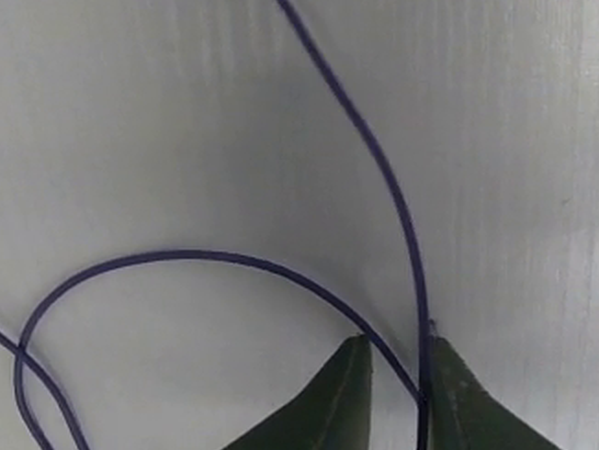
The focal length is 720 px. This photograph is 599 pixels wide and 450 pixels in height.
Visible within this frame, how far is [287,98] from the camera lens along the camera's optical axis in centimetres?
13.6

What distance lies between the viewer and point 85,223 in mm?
155

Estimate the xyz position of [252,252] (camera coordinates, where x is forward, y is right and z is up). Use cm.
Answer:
(14.9, -0.9, -0.6)

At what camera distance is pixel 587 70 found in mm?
122

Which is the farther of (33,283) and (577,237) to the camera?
(33,283)

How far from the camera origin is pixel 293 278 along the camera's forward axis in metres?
0.148

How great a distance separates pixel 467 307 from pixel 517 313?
1.0cm

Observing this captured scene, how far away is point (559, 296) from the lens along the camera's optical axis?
137 millimetres

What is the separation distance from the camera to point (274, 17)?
13.2 centimetres

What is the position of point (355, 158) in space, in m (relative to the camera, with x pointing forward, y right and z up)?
(0.137, 0.011, 0.012)

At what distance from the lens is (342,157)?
138 millimetres

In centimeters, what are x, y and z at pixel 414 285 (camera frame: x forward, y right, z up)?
(14.3, 2.3, -1.2)

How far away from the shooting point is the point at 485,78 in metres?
0.127

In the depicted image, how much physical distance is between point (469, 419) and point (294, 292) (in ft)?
0.199

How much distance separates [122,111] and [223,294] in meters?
0.041

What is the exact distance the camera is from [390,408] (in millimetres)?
154

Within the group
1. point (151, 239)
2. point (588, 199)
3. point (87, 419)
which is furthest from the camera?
point (87, 419)

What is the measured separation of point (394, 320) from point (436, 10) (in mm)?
61

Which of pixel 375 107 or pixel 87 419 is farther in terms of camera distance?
pixel 87 419

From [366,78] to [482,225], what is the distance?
0.115ft

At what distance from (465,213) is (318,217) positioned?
0.029 m

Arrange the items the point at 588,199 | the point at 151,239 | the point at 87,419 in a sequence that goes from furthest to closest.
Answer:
the point at 87,419 → the point at 151,239 → the point at 588,199
